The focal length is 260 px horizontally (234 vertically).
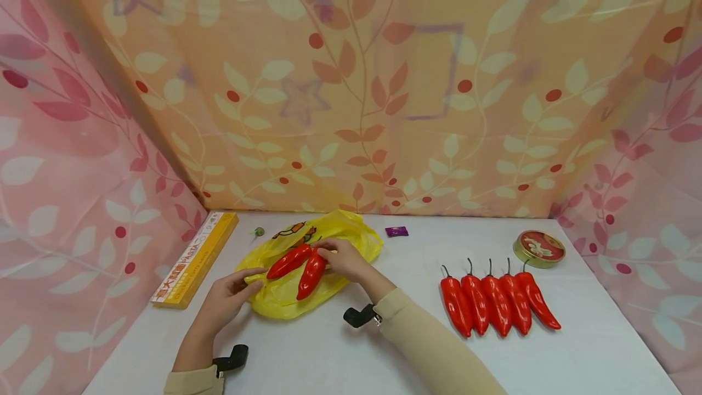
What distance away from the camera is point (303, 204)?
2.388ft

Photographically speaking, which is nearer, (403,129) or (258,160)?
(403,129)

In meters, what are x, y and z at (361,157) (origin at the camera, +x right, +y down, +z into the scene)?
(0.023, -0.107, 0.619)

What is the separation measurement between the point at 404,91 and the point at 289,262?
0.479 m

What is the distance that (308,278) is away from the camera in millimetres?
524

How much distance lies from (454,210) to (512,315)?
0.309 metres

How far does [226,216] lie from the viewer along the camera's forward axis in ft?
2.374

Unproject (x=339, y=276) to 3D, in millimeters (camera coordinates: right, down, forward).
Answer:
(-31, 204, 596)

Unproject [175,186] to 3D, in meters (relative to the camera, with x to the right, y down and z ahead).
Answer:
(-0.439, -0.030, 0.637)

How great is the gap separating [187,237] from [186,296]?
19.8 centimetres

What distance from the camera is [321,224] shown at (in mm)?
696

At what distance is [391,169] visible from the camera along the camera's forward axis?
0.622m

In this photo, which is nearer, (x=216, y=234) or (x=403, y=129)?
(x=403, y=129)

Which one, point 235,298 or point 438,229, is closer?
point 235,298

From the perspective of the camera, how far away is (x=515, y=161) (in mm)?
581

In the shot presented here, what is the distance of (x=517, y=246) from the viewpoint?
0.641 metres

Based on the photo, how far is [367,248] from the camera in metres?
0.630

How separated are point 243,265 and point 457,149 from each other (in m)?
0.558

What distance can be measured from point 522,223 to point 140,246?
93.8 centimetres

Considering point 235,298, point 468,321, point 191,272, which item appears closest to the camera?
point 235,298

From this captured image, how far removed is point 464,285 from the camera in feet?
1.818

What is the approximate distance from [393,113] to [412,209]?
32.3 centimetres

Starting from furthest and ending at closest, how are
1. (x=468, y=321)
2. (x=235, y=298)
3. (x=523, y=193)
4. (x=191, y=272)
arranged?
(x=523, y=193)
(x=191, y=272)
(x=468, y=321)
(x=235, y=298)
